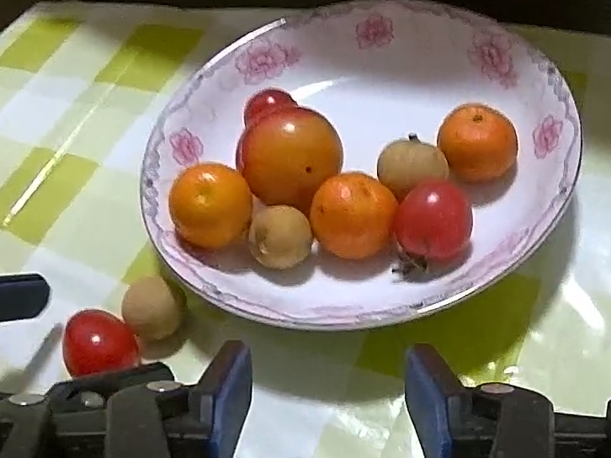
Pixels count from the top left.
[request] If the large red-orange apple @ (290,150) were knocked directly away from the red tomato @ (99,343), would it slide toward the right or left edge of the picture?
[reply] right
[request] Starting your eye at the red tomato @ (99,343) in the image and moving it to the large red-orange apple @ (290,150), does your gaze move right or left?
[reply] right
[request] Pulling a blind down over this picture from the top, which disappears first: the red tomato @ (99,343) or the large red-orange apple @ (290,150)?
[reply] the large red-orange apple
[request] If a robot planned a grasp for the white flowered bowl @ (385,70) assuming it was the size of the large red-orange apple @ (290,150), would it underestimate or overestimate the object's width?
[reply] underestimate
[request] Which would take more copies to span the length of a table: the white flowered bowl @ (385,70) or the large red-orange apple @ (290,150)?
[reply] the large red-orange apple
